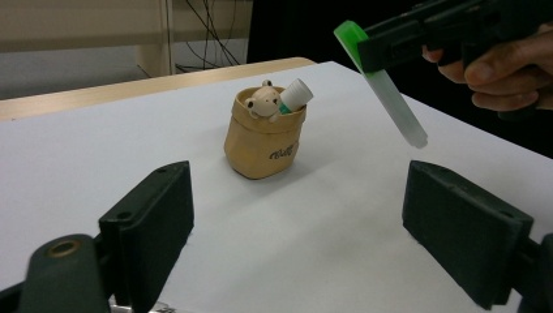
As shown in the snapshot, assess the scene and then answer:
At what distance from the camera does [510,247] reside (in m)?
0.069

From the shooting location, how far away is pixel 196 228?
9.69 inches

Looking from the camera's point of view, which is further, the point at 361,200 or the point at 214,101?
the point at 214,101

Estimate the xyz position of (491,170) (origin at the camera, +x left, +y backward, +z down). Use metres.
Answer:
(-0.304, -0.397, 0.019)

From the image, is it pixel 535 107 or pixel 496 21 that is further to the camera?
pixel 535 107

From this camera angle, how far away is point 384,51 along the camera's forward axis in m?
0.192

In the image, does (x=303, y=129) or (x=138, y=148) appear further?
(x=303, y=129)

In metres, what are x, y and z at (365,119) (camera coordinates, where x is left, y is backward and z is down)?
(-0.147, -0.465, -0.062)

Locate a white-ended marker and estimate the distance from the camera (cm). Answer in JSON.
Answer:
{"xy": [298, 95], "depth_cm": 28.7}

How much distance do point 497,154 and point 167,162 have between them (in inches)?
18.84

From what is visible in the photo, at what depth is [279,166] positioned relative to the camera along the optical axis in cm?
30.9

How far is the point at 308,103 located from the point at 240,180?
0.230 meters

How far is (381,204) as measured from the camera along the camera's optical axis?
0.309m

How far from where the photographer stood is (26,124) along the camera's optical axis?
0.321 m

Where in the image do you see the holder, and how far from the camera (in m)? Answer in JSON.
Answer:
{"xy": [265, 142], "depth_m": 0.279}

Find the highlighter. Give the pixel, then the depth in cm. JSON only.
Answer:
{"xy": [394, 107], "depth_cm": 21.9}

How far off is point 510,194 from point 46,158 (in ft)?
1.767

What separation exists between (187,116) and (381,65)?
0.900ft

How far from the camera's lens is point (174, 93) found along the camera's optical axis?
17.17 inches

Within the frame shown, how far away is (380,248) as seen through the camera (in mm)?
260
